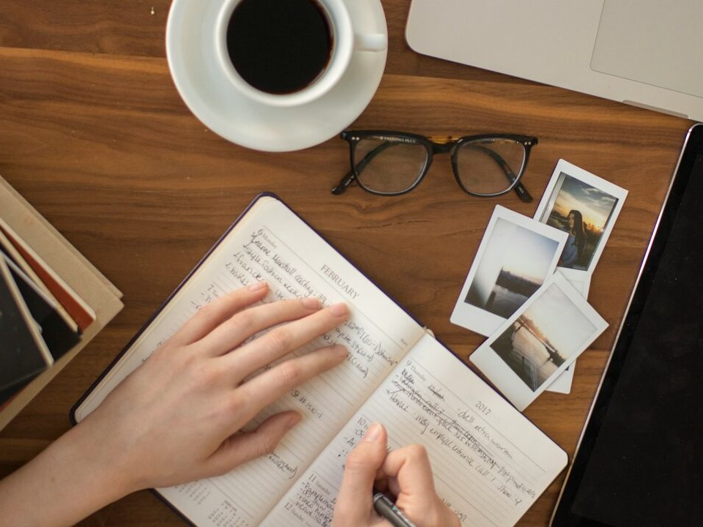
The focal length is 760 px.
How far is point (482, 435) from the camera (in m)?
0.528
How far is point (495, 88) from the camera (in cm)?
53.0
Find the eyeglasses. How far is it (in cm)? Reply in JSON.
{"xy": [415, 160], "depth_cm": 52.2}
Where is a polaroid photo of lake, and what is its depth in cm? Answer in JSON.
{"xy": [539, 341], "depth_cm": 54.0}
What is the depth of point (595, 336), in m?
0.545
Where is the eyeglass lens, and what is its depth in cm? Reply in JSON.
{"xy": [388, 164], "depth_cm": 51.9}
